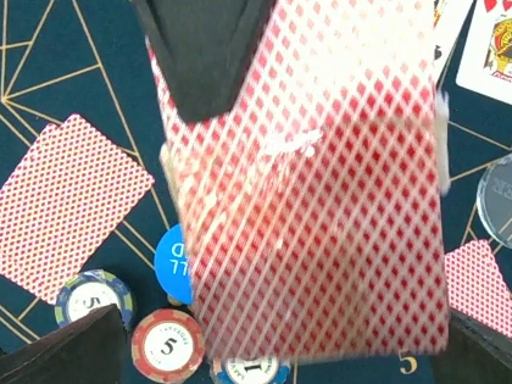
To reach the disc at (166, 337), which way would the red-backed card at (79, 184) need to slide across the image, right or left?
Right
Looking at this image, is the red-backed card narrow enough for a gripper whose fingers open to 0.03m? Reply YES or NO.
NO
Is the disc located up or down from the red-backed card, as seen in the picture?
Down
